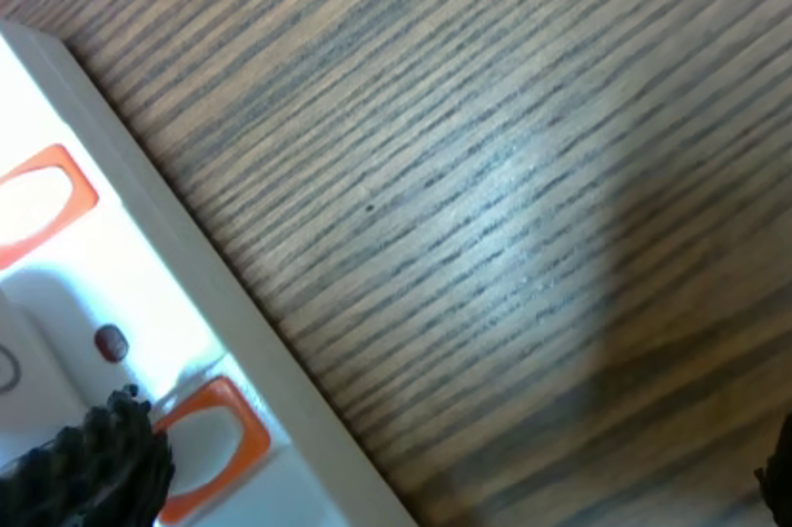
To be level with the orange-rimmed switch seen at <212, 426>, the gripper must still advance one centimetre.
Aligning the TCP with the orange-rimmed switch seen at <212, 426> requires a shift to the left.
